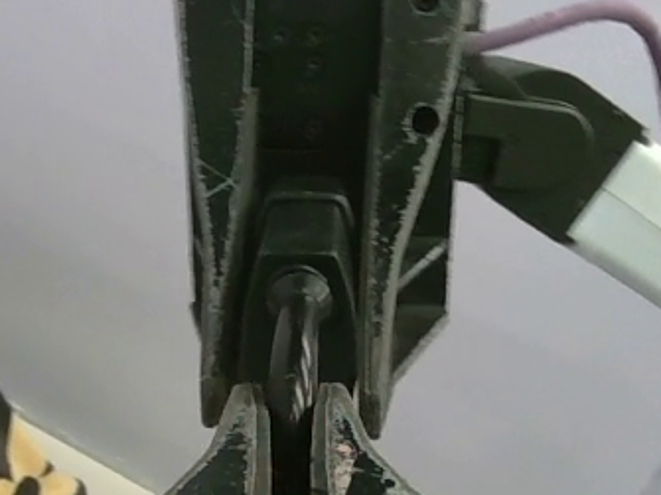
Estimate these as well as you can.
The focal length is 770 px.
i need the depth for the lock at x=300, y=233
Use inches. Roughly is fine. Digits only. 7
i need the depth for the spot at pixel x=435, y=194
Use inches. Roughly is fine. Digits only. 9
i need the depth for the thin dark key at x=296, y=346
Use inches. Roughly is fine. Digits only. 6
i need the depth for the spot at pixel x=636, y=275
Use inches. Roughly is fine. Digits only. 13
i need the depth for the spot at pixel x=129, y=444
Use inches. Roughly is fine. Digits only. 32
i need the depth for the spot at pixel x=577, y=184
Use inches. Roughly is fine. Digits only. 12
